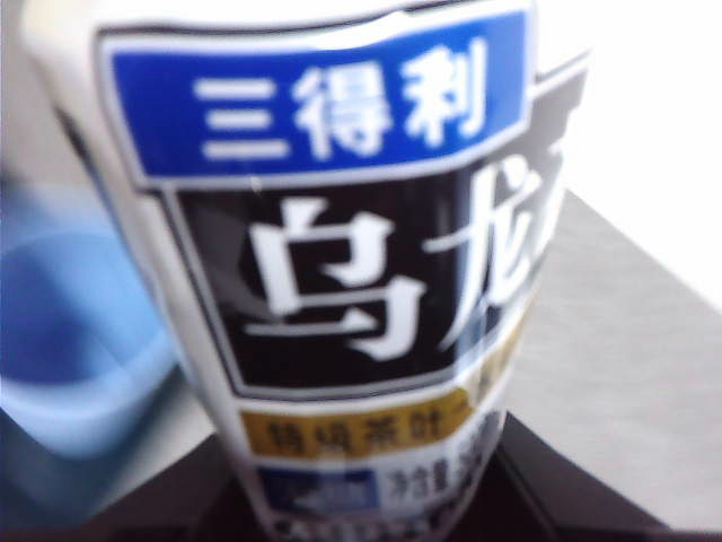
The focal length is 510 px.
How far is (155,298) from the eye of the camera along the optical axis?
0.195 feet

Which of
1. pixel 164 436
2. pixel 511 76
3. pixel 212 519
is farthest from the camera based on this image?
pixel 164 436

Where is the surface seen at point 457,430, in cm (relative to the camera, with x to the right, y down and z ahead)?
(1.2, 2.2, 6.9)

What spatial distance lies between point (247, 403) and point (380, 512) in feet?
0.080

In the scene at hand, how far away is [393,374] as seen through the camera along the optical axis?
0.061m

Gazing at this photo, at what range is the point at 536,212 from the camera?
0.207ft

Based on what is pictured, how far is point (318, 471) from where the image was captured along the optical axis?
2.62 inches

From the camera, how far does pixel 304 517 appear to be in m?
0.071

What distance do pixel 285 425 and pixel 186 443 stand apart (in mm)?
260

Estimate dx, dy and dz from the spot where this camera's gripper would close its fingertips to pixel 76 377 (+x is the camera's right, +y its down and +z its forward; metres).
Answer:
(-0.147, 0.024, 0.131)

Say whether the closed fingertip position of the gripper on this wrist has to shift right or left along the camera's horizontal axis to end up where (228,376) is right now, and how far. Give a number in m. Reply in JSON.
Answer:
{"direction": "left", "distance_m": 0.018}

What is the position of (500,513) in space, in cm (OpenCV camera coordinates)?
(2.1, 3.9, 8.1)

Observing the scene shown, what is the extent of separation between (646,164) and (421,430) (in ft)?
2.030

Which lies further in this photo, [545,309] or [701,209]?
[701,209]

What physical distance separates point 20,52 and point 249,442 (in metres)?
0.419

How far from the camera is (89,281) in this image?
0.785 feet

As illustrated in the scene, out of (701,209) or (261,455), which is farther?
(701,209)

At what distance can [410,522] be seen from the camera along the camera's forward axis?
0.237 feet

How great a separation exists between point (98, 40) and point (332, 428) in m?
0.048

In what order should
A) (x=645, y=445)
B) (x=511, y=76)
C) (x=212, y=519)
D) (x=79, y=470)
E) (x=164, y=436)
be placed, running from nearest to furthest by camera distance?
1. (x=511, y=76)
2. (x=212, y=519)
3. (x=79, y=470)
4. (x=164, y=436)
5. (x=645, y=445)

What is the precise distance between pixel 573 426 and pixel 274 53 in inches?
18.66

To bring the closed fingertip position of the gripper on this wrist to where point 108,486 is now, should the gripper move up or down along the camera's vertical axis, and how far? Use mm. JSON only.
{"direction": "down", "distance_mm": 82}

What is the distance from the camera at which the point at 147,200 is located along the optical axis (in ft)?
0.169

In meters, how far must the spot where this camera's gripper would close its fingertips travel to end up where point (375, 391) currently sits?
0.063

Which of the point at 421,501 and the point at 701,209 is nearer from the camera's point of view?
the point at 421,501

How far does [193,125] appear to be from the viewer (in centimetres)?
4.7

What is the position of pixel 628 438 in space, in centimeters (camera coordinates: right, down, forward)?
(24.0, 15.7, 47.4)
